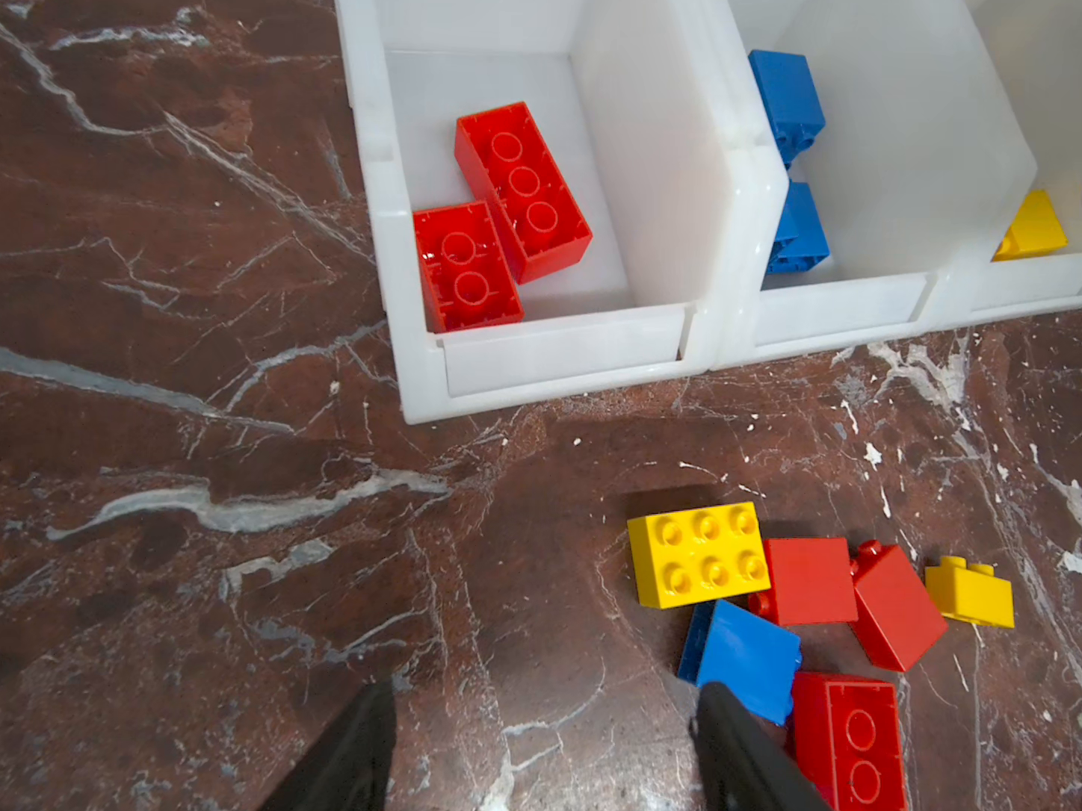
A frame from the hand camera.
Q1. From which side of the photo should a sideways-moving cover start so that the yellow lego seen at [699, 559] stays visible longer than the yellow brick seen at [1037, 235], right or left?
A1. right

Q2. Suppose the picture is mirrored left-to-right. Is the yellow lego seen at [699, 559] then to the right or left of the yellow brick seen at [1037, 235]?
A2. right

